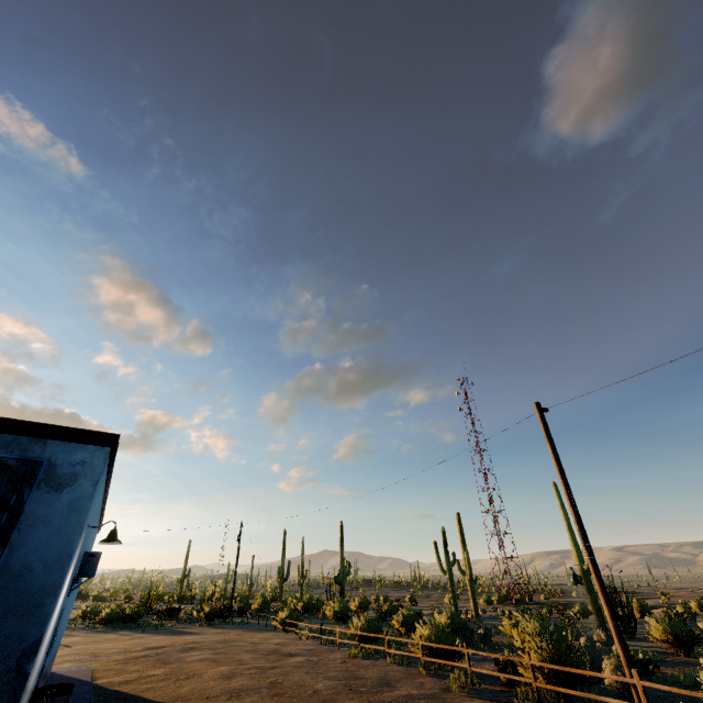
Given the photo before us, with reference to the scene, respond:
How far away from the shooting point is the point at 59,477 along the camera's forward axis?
20.5 feet

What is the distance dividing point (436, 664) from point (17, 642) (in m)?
14.2

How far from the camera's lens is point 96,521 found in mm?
10852

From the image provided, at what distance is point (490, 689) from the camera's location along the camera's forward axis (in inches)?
432

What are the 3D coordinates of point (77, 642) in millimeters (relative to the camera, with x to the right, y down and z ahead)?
(-17409, 18456, 22328)

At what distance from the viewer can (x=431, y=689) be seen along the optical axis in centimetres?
1069

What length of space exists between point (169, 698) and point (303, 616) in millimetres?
33749

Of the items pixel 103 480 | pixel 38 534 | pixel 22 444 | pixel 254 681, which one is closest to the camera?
pixel 38 534

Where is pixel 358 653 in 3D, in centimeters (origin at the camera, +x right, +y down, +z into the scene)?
(33, 1395, 1627)

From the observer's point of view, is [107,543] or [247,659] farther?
[247,659]

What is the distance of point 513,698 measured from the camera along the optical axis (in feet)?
30.2

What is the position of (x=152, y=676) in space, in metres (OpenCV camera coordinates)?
(-7.07, 11.51, 12.46)

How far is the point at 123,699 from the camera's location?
32.7 ft

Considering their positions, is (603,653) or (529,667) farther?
(603,653)

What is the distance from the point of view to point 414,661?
15.5 m

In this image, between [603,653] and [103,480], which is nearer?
[103,480]

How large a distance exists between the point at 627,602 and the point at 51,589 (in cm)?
3453

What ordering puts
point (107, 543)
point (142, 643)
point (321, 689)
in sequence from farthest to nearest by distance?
point (142, 643)
point (321, 689)
point (107, 543)

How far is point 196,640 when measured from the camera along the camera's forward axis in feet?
69.2

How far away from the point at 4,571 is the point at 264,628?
101 feet

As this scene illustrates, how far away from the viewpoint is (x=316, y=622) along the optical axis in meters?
33.5

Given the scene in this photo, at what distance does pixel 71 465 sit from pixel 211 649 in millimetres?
17509

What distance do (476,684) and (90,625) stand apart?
37451mm
